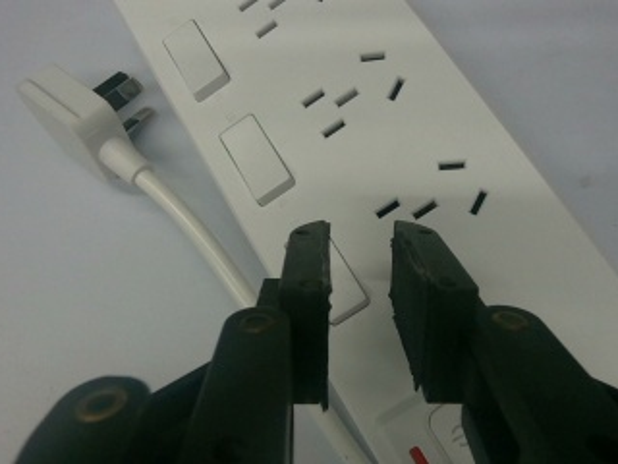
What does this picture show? A black gripper is held over a white power strip with its cord and plug lying beside it on a pale surface.
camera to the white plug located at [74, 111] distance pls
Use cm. 14.3 cm
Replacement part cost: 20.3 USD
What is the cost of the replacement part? The replacement part costs 20.3 USD.
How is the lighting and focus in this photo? Dim and slightly soft
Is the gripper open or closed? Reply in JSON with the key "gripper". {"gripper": "open"}
